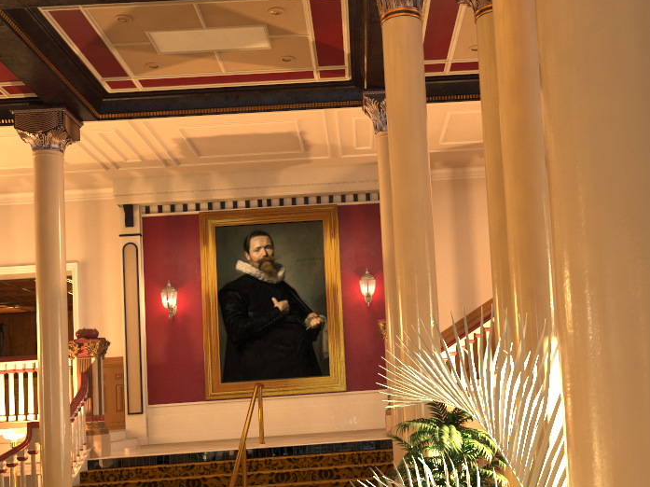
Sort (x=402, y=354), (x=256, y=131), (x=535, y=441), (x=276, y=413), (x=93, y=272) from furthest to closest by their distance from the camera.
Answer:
(x=93, y=272) > (x=276, y=413) > (x=256, y=131) > (x=402, y=354) > (x=535, y=441)

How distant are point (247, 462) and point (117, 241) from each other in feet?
21.5

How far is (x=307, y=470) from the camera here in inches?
397

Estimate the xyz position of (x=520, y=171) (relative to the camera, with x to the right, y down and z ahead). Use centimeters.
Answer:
(146, -54, 605)

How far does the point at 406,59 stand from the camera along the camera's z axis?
712 cm

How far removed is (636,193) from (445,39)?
8.95 meters

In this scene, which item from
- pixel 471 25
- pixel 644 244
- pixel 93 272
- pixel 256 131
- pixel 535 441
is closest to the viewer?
pixel 644 244

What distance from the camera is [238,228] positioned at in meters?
15.2

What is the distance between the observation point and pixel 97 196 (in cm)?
1575

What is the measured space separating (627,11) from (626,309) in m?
0.43

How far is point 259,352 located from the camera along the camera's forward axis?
48.5 feet

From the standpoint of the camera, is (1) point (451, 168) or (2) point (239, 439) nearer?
(2) point (239, 439)

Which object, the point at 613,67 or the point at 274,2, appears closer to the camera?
the point at 613,67

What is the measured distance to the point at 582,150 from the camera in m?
1.21

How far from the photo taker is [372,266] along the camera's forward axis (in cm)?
1501

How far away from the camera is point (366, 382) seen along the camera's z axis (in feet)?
47.9

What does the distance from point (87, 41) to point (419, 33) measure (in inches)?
162

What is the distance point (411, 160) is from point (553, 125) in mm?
5694

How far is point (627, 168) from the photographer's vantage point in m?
1.15

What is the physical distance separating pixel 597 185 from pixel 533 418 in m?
0.62

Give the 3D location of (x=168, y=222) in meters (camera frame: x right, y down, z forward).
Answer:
(-2.85, -0.35, 15.35)

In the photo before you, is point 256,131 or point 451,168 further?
point 451,168

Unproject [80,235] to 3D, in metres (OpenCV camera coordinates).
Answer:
(-4.50, -0.10, 15.65)
